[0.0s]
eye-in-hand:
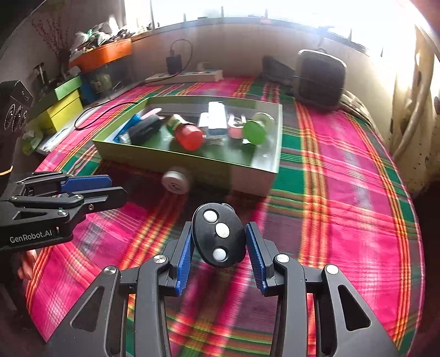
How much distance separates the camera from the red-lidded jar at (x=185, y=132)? 18.7 cm.
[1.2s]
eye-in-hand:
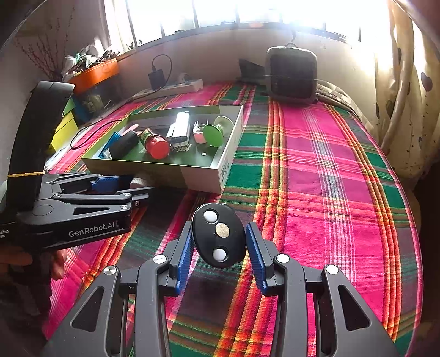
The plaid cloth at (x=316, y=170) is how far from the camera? 17.9 cm.
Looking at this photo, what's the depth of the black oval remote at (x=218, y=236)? 10.8 cm.
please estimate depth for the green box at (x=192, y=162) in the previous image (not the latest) 15.4 cm.
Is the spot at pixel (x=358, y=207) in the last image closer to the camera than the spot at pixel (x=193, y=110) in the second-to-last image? Yes.
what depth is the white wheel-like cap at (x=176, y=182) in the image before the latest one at 15.1 cm.
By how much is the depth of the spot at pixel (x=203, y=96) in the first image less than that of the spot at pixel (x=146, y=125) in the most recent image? 6.1 cm.
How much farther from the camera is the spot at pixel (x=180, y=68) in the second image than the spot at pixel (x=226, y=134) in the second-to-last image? 27.3 cm.
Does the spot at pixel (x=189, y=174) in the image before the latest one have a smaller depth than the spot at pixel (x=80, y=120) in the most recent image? Yes.
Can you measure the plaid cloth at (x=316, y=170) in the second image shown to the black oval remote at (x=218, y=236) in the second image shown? 14.6 cm.
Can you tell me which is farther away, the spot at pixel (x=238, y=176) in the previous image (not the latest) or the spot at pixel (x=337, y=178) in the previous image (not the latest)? The spot at pixel (x=337, y=178) in the previous image (not the latest).
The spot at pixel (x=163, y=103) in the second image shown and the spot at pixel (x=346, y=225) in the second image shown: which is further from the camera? The spot at pixel (x=163, y=103) in the second image shown.
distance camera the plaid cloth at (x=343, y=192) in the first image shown 15.7 cm.
